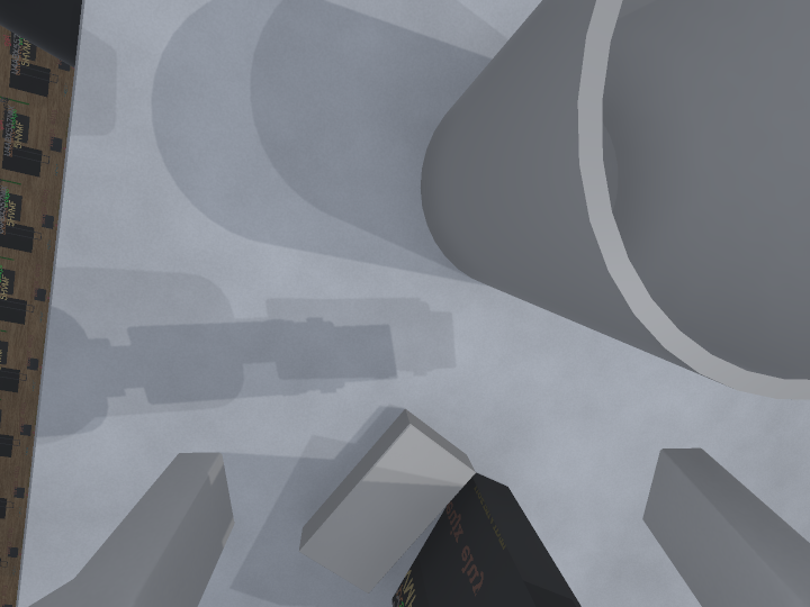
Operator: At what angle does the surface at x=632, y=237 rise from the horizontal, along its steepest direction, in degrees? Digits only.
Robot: 90
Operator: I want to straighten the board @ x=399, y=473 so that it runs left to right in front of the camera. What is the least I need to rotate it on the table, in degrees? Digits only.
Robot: 49
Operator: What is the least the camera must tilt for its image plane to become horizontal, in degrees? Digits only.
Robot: 13
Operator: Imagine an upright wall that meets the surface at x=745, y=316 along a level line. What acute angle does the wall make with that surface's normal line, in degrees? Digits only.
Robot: 90
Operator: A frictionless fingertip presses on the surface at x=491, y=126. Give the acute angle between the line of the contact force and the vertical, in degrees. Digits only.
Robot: 90
